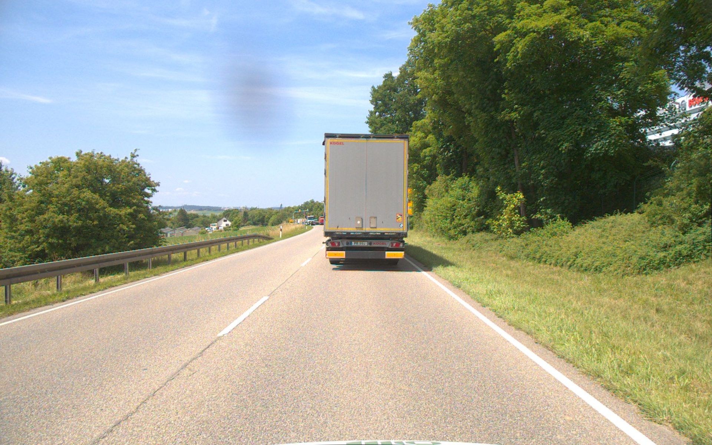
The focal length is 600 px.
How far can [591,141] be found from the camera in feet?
79.2

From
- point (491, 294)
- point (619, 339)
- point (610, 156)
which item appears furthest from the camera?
point (610, 156)

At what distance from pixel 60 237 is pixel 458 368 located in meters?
16.5

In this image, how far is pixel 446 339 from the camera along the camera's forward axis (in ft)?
25.5

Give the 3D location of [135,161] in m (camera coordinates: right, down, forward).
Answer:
(-8.51, -2.05, 22.54)

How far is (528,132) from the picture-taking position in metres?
28.6

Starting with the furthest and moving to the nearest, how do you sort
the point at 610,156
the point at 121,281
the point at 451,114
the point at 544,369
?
the point at 451,114 → the point at 610,156 → the point at 121,281 → the point at 544,369

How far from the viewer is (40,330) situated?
8.79m

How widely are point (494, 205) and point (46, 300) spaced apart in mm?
23586

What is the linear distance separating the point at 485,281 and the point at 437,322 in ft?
17.7

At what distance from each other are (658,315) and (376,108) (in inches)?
2659

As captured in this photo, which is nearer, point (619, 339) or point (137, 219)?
point (619, 339)

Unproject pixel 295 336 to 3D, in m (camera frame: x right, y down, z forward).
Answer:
(-0.88, 1.49, 7.99)

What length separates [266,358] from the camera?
678 cm

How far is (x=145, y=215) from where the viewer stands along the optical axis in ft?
71.4

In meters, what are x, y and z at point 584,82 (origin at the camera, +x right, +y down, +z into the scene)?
(10.03, -5.85, 27.01)

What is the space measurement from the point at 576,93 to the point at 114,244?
1953 centimetres

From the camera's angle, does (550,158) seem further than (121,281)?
Yes

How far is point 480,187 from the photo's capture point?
34.5m

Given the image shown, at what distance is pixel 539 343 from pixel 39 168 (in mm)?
19128

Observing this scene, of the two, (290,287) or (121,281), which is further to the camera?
(121,281)

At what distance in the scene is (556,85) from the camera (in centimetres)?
2495

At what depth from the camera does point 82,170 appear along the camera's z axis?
826 inches
